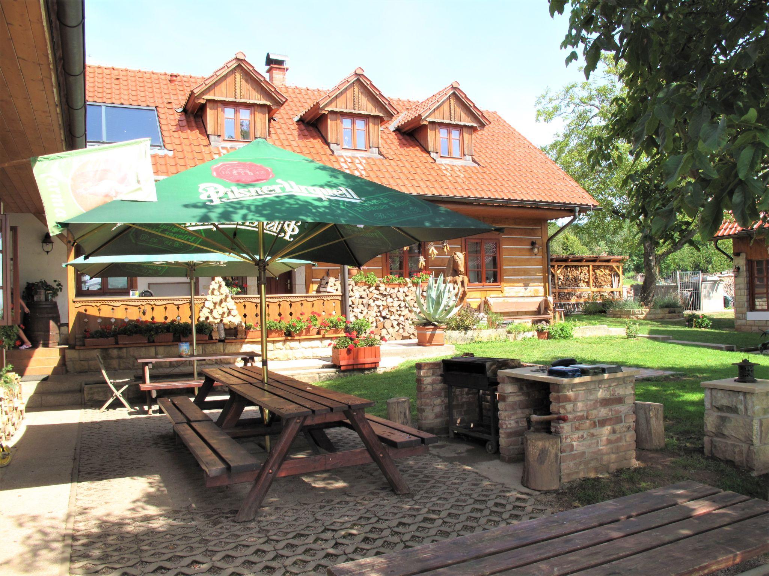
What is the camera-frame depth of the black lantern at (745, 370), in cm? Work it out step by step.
Opposite edges: (732, 363), (757, 363)
Real size across the line of sight ≈ 19.9 cm
Size in pixels = 757 - 732 = 25 px
Focal length ≈ 580 px
Distance from the camera = focal length * real size / size in pixels = 580 * 19.9 / 25 = 461.7 cm
